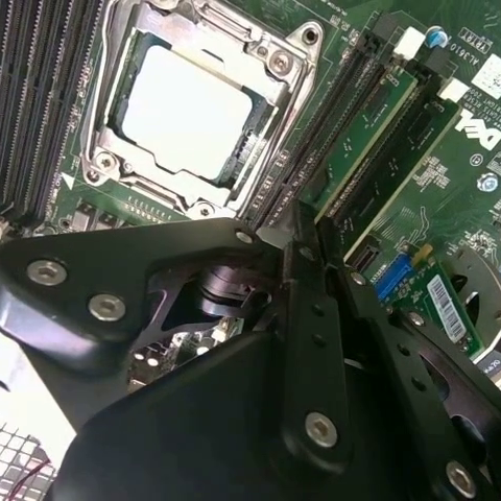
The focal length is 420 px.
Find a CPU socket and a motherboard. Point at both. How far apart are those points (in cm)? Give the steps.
CPU socket: at (201, 91), depth: about 15.5 cm
Motherboard: at (443, 127), depth: about 13.3 cm
Gap in the image plane: about 8.4 cm
Depth gap = 15.5 - 13.3 = 2.2 cm
Straight-line distance = sqrt(gap in the image plane^2 + depth gap^2) = sqrt(8.4^2 + 2.2^2) = 8.7 cm
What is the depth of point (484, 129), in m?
0.162
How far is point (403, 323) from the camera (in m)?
0.119
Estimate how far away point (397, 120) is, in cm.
15.9
